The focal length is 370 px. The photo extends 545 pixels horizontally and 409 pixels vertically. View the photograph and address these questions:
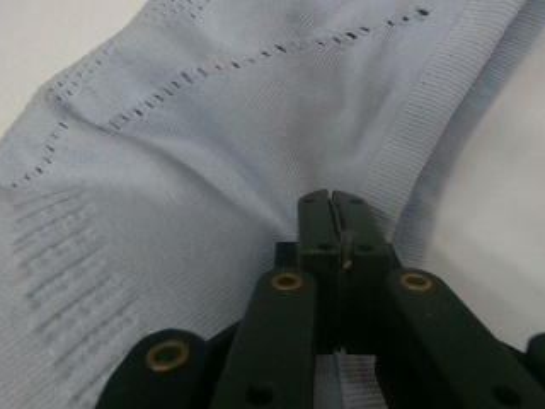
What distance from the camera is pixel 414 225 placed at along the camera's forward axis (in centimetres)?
9.9

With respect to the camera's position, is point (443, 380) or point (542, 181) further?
point (542, 181)

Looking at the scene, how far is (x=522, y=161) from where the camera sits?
118 mm

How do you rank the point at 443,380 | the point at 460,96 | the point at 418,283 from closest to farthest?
the point at 443,380
the point at 418,283
the point at 460,96

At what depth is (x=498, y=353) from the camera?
5.1cm

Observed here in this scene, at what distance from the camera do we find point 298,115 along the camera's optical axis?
0.374 ft

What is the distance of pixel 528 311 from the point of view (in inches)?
4.07

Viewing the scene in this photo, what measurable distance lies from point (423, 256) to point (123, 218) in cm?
8.6

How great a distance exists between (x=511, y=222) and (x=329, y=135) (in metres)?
0.064

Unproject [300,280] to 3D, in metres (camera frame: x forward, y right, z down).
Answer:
(0.070, 0.005, 0.014)

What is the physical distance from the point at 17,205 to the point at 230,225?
0.216 ft

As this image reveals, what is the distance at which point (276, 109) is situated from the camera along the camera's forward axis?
0.114 meters

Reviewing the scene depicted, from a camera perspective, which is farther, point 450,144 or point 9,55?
point 9,55

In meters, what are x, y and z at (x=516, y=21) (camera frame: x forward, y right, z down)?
(0.116, 0.080, -0.060)

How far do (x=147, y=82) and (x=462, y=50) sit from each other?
102mm

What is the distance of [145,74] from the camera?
5.30 inches

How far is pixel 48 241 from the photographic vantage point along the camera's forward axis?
0.338ft

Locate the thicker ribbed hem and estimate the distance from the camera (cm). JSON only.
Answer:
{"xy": [418, 135], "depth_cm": 9.6}
